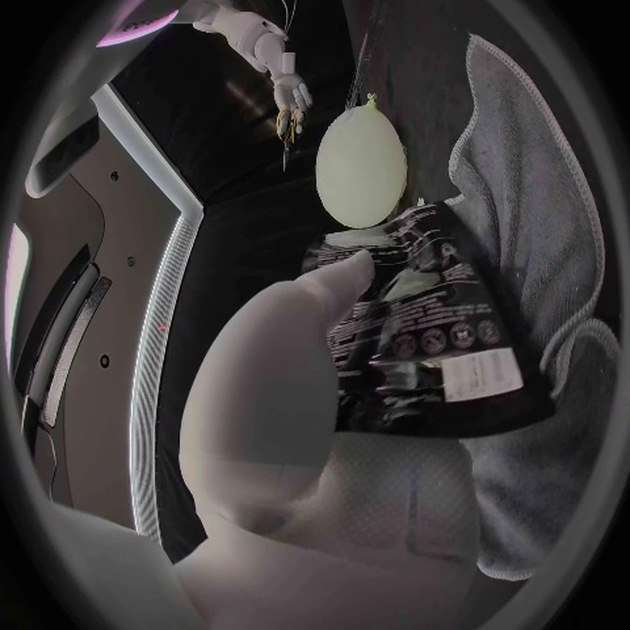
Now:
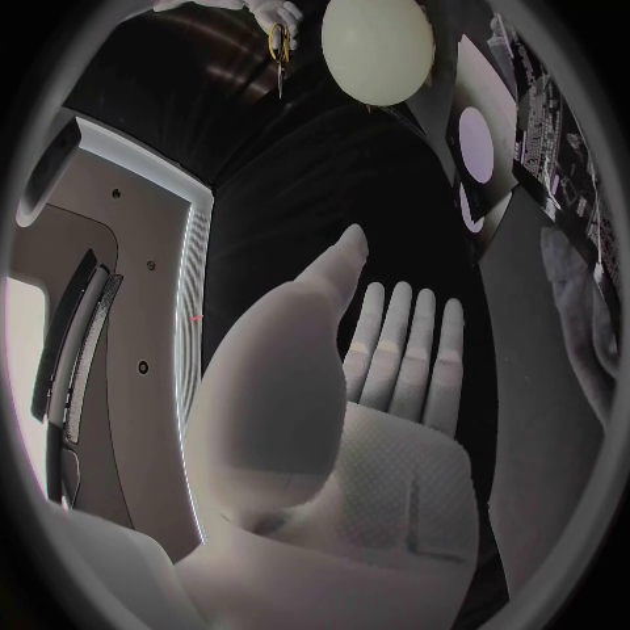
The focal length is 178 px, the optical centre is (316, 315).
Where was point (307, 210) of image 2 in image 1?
[285, 264]
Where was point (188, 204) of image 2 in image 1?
[178, 212]
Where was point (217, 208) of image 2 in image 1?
[204, 226]
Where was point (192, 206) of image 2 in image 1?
[181, 216]
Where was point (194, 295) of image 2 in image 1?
[166, 305]
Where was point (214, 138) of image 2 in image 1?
[216, 160]
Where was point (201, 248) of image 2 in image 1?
[181, 260]
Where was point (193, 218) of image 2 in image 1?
[180, 228]
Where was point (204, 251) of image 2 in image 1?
[183, 264]
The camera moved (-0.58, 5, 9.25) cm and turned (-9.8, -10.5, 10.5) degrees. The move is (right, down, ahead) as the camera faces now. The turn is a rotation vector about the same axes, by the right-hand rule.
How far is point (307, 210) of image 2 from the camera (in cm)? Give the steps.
Same point in image 1: (285, 264)
Lens distortion: too large to triangulate
Estimated depth ≈ 79.2 cm
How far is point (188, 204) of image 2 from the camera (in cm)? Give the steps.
Same point in image 1: (178, 212)
Lens distortion: too large to triangulate
Estimated depth ≈ 122.4 cm
